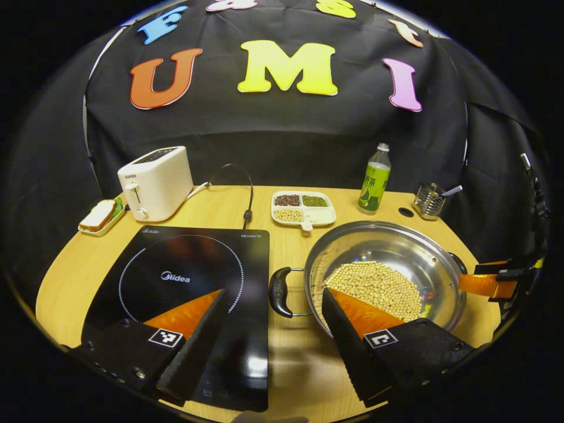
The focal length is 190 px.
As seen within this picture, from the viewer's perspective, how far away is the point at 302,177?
25.89 inches

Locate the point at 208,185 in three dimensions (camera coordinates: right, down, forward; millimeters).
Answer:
(-235, -95, 564)

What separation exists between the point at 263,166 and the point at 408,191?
2.014 ft

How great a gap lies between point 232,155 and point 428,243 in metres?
0.61

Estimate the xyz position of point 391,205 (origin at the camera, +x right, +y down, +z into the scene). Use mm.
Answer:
(327, -20, 493)

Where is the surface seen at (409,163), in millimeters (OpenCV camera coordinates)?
(522, -224, 617)

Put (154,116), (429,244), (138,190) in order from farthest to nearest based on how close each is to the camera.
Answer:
(154,116) → (138,190) → (429,244)

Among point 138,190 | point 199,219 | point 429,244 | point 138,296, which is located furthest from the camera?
point 199,219

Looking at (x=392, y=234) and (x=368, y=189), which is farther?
(x=368, y=189)

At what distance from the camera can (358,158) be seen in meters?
0.63

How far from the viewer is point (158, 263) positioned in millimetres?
230

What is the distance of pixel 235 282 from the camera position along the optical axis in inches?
8.76

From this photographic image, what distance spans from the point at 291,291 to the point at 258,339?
11.3cm

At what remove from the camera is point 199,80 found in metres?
0.43

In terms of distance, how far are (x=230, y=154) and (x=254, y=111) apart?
0.598 ft

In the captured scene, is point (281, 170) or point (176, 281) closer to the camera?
point (176, 281)

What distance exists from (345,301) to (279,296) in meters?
0.09

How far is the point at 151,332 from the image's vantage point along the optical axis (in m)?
0.06

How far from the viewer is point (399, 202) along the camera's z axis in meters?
0.52

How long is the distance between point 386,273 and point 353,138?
0.52 m

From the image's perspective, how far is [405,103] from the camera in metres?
0.49

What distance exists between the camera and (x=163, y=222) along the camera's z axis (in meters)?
0.39
